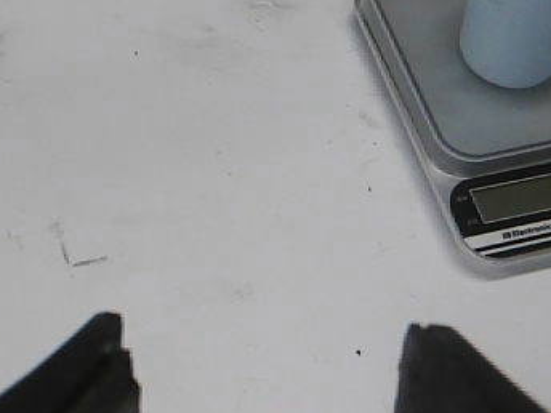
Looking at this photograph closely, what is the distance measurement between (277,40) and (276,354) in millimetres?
205

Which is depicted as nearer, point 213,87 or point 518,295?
point 518,295

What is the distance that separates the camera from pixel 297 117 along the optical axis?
1.509ft

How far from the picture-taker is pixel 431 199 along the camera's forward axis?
1.439 feet

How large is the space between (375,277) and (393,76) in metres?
0.120

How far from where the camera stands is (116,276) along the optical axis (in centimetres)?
40.0

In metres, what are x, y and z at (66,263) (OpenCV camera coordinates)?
(-0.106, 0.029, 0.400)

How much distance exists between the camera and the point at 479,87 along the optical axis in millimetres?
434

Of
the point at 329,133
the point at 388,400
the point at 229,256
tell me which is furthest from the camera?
the point at 329,133

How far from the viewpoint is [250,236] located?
0.418 meters

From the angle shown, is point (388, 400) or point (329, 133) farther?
point (329, 133)

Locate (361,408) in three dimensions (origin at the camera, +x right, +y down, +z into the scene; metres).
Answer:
(0.041, 0.096, 0.376)

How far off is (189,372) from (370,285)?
10.3 cm

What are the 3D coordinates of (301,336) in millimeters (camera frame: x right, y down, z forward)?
(13, 65, 392)

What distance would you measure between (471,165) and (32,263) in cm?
23.2

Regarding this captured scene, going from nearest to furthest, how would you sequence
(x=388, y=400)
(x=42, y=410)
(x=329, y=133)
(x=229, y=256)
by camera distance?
(x=42, y=410) → (x=388, y=400) → (x=229, y=256) → (x=329, y=133)

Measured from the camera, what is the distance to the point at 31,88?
0.454 meters

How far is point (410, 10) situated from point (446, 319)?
182 millimetres

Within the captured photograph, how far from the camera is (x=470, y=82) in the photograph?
43.5 centimetres

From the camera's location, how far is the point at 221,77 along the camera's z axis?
0.470 metres

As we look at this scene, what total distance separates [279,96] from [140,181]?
10.0 centimetres

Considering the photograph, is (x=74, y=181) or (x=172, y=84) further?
(x=172, y=84)

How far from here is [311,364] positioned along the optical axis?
1.263 feet
